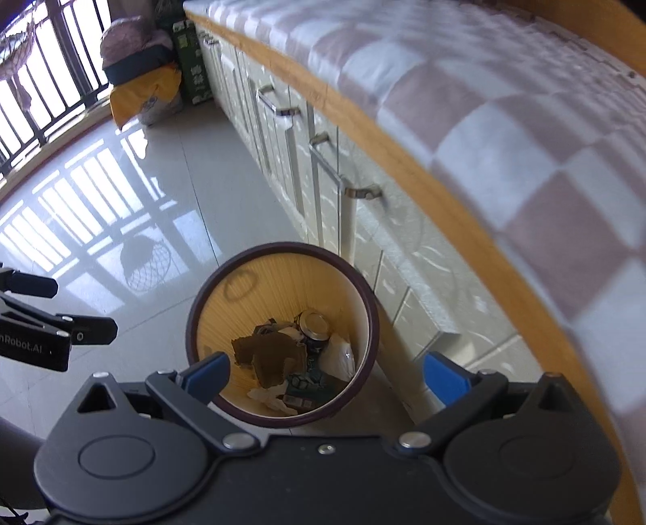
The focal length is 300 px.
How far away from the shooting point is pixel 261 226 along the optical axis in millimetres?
766

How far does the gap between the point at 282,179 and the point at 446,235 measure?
1.594ft

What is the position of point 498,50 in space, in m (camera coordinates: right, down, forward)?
(0.128, -0.174, 0.150)

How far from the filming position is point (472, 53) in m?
0.132

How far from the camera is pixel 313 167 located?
0.372 metres

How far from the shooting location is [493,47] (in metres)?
0.154

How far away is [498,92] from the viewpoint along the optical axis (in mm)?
102

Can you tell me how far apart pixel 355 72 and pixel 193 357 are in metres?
0.346

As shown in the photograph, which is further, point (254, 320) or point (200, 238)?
point (200, 238)

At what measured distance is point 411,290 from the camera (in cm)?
27.7

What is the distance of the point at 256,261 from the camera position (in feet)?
1.382

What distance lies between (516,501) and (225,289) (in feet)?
1.394

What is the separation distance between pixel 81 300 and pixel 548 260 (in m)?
1.023

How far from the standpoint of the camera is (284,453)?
5.3cm

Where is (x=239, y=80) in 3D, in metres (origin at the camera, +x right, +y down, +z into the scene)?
(-0.198, -0.439, 0.533)

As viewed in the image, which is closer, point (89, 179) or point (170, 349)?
point (170, 349)

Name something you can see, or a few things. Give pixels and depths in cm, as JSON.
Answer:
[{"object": "can", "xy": [313, 322], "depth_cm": 53.3}, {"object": "white bag", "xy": [340, 355], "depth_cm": 47.2}]

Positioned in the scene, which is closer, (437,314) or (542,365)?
(542,365)
